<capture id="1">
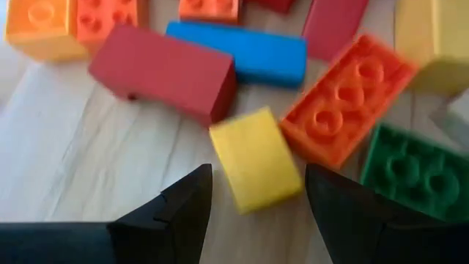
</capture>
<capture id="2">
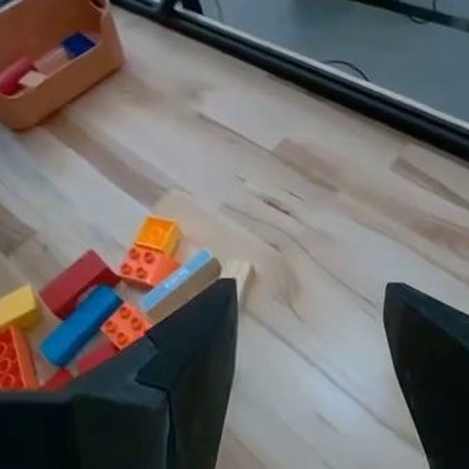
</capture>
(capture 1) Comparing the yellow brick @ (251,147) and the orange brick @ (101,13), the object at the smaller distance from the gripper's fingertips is the yellow brick.
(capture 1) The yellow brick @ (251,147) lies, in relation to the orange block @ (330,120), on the left side of it in the image.
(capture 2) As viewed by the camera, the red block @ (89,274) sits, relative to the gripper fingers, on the left.
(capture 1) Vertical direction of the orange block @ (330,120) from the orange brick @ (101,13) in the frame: down
